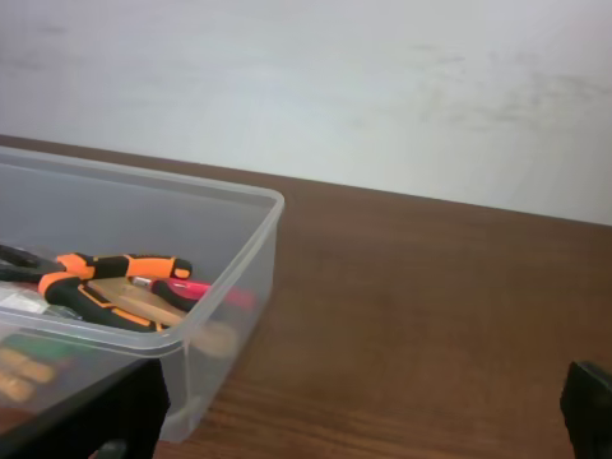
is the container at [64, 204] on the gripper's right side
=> No.
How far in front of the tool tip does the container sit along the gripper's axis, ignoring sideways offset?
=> 28.8 centimetres.
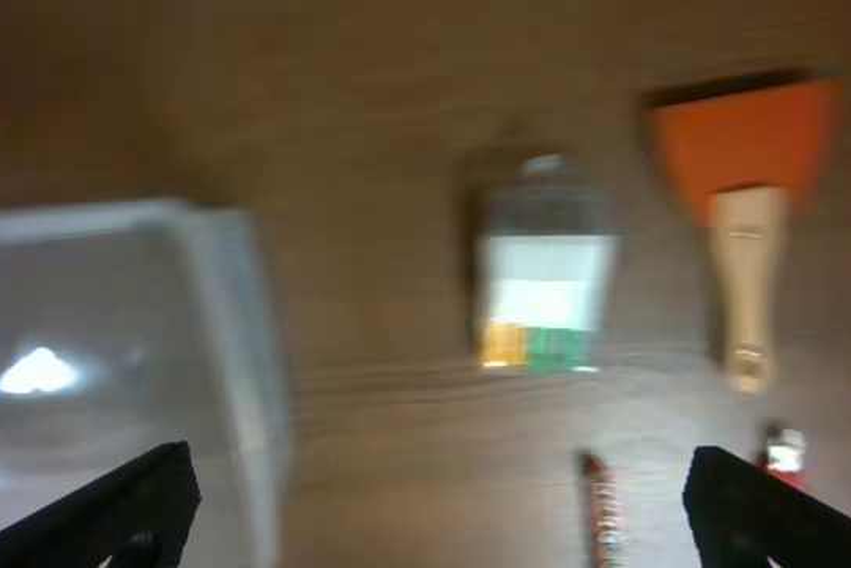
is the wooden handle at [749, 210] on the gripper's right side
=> Yes.
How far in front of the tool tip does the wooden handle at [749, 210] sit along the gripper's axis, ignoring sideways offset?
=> 21.7 centimetres.
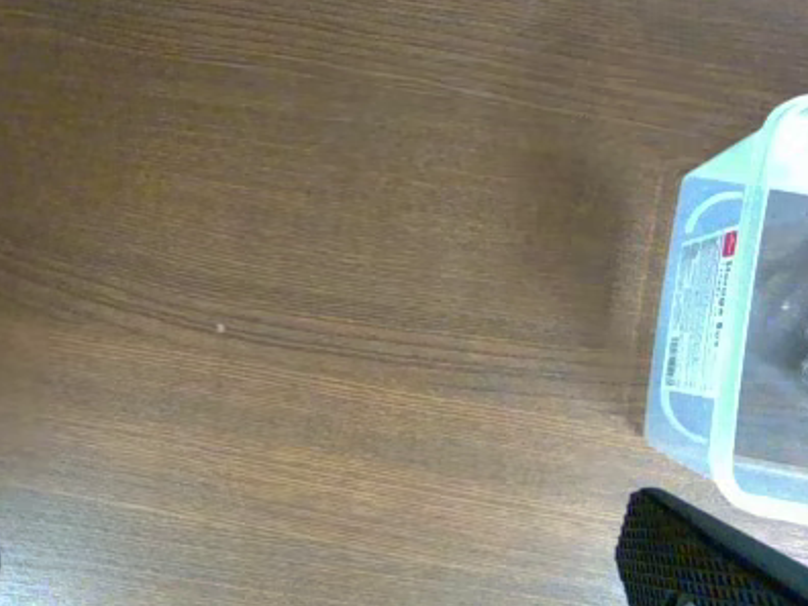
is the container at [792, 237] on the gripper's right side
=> Yes.
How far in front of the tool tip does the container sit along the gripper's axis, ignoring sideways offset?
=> 28.6 centimetres.
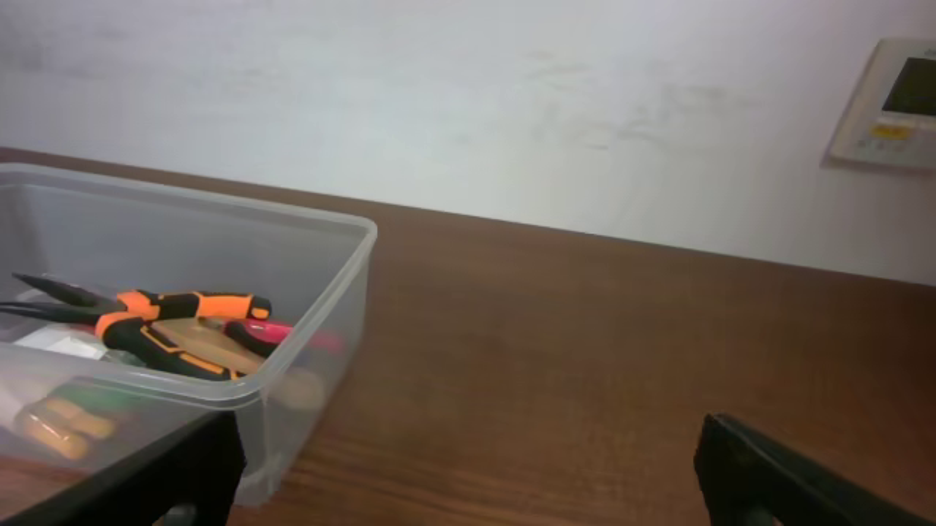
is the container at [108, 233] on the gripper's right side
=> No.
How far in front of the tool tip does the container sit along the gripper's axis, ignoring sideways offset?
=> 29.0 centimetres.
